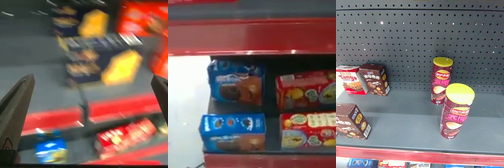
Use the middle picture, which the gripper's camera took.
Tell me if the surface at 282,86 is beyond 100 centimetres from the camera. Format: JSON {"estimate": false}
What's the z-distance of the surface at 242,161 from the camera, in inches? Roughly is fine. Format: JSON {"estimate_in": 23}
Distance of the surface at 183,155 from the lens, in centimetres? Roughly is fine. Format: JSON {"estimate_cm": 112}
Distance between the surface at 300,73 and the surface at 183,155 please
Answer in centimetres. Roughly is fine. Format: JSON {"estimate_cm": 73}
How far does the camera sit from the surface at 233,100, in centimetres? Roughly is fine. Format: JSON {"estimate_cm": 64}
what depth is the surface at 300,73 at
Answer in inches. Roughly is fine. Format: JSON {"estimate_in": 24}
